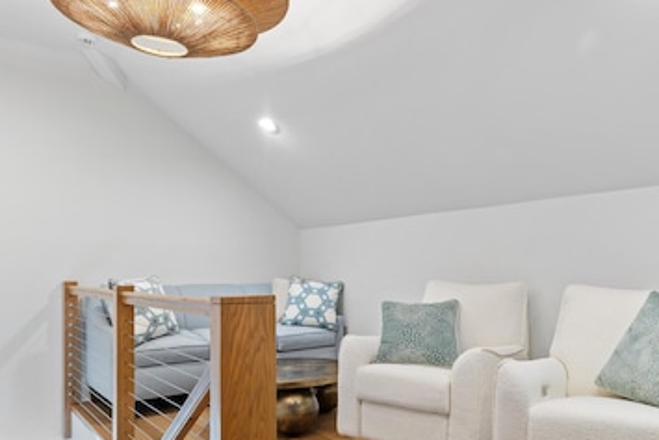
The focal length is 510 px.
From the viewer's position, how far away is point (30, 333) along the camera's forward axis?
3.86m

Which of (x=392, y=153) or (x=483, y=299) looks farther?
(x=392, y=153)

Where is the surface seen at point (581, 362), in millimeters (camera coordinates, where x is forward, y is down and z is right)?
(2117, 646, 1143)

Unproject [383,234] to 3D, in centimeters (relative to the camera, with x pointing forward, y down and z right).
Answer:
(396, 12, 44)

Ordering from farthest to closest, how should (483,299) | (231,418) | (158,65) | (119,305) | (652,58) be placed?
(158,65), (483,299), (119,305), (652,58), (231,418)

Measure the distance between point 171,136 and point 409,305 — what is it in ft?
8.89

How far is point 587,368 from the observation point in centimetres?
209

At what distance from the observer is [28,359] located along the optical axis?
3.84m

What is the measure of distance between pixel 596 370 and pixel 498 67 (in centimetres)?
144

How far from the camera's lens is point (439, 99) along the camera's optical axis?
8.88ft

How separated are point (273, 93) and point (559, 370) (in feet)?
7.90

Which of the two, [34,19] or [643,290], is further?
[34,19]

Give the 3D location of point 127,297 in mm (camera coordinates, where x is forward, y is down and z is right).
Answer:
(2323, 340, -817)

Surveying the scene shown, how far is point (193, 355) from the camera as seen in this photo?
3519mm

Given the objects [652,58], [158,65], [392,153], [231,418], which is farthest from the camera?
[158,65]

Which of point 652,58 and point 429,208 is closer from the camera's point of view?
point 652,58

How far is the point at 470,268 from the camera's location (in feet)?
10.5

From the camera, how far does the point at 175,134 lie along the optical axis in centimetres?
461

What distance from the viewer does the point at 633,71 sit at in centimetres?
197

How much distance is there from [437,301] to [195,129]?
8.46 ft

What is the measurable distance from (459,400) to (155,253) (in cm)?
295

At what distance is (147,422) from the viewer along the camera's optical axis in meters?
3.38

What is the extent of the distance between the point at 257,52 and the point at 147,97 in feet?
5.52
